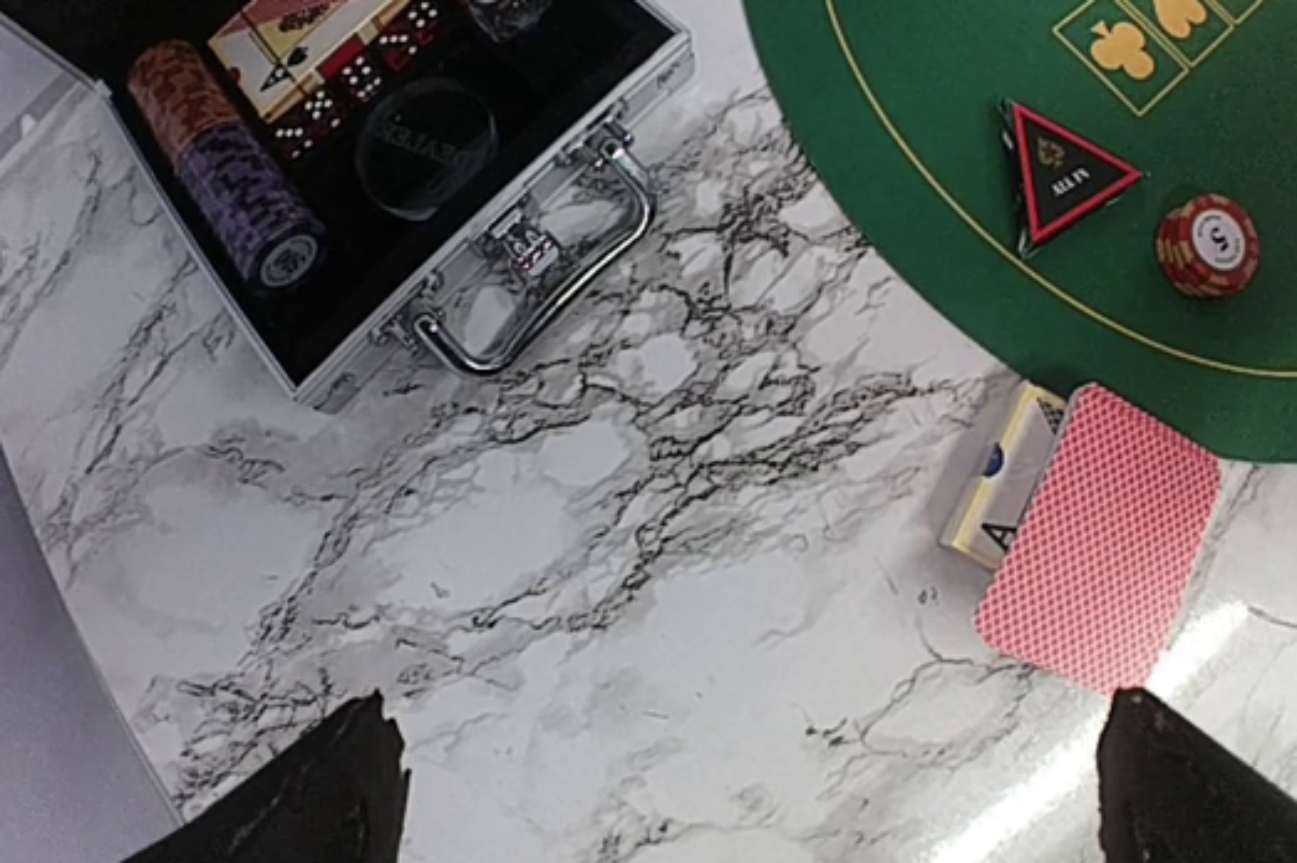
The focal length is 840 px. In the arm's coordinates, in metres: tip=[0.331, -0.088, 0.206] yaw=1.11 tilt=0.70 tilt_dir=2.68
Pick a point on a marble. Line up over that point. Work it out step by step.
Marble: pixel (643, 588)
Where the gripper would land: (750, 617)
Error right in the picture: about -0.038 m
Error up in the picture: about 0.011 m
Picture right, in the arm's axes = (cos(yaw), sin(yaw)) = (cos(1.11), sin(1.11)) = (0.445, 0.896)
Picture up, in the arm's axes = (-sin(yaw), cos(yaw)) = (-0.896, 0.445)
Move = error right * picture right + error up * picture up = -0.038 * (0.445, 0.896) + 0.011 * (-0.896, 0.445) = (-0.027, -0.029) m
Target = tip + move = (0.331, -0.088) + (-0.027, -0.029) = (0.304, -0.117) m
Length of the move = sqrt((-0.027)^2 + (-0.029)^2) = 0.040 m
Lined up already (within 0.02 m)? 0.040 >= 0.02, so no
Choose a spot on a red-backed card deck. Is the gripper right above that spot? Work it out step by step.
Red-backed card deck: pixel (1089, 586)
Where the gripper would land: (750, 617)
Error right in the picture: about 0.113 m
Error up in the picture: about 0.007 m
Picture right, in the arm's axes = (cos(yaw), sin(yaw)) = (cos(1.11), sin(1.11)) = (0.445, 0.896)
Picture up, in the arm's axes = (-sin(yaw), cos(yaw)) = (-0.896, 0.445)
Move = error right * picture right + error up * picture up = 0.113 * (0.445, 0.896) + 0.007 * (-0.896, 0.445) = (0.044, 0.104) m
Target = tip + move = (0.331, -0.088) + (0.044, 0.104) = (0.375, 0.016) m
Length of the move = sqrt(0.044^2 + 0.104^2) = 0.113 m
Lined up (within 0.02 m)? 0.113 >= 0.02, so no
